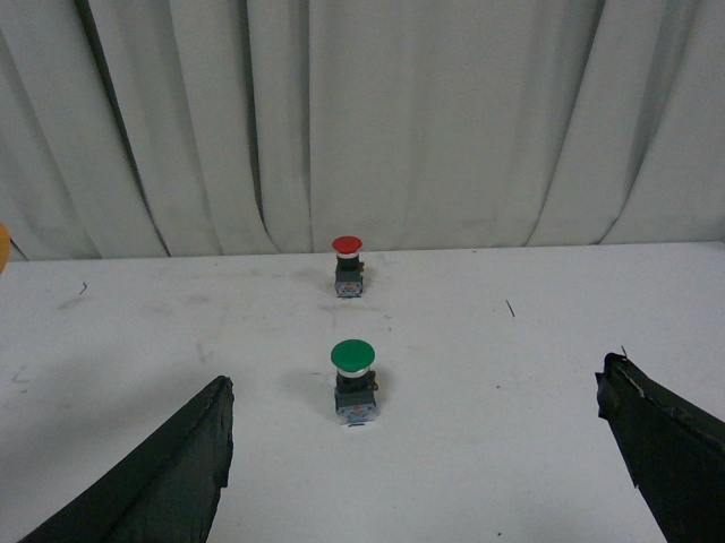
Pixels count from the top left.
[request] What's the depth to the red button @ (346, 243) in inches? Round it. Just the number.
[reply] 23
